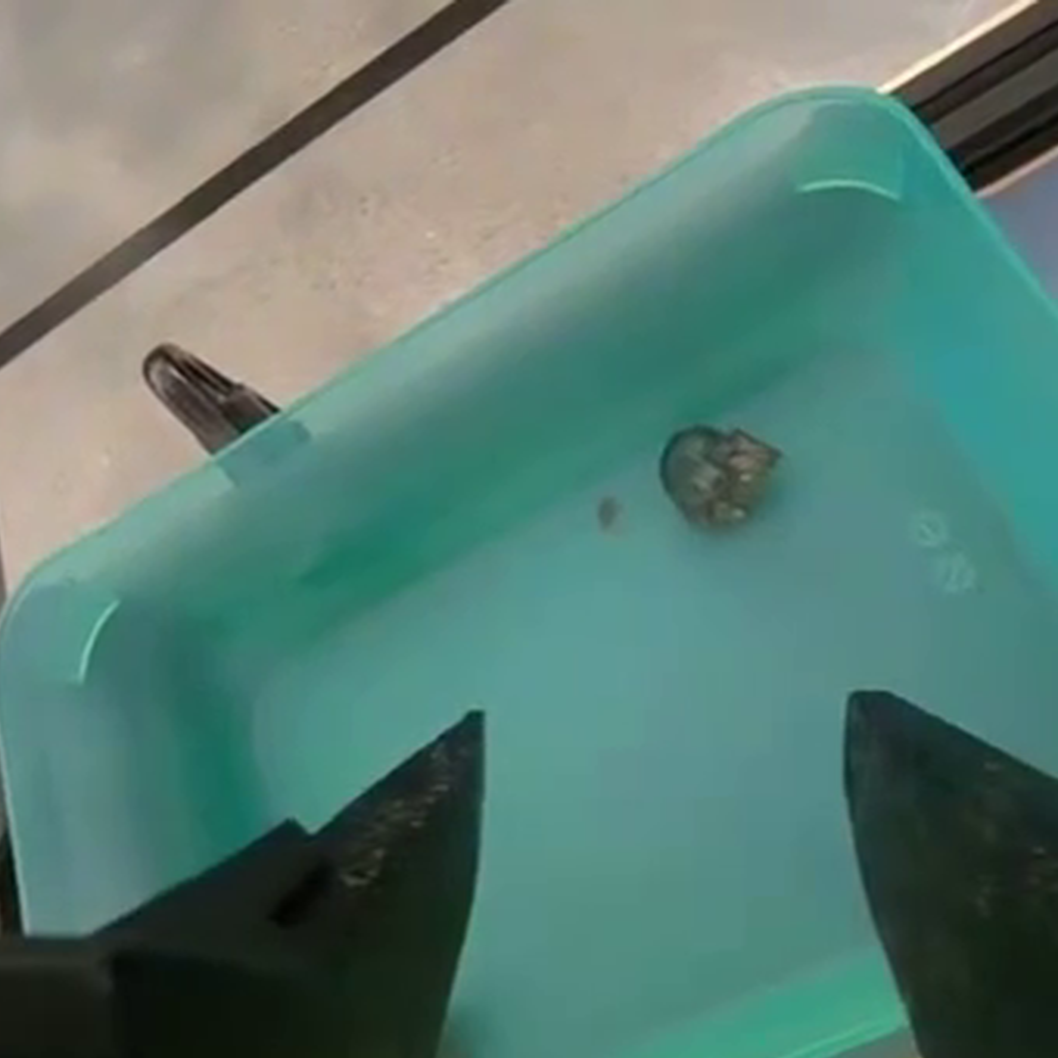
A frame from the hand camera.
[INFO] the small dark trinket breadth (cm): 2.2
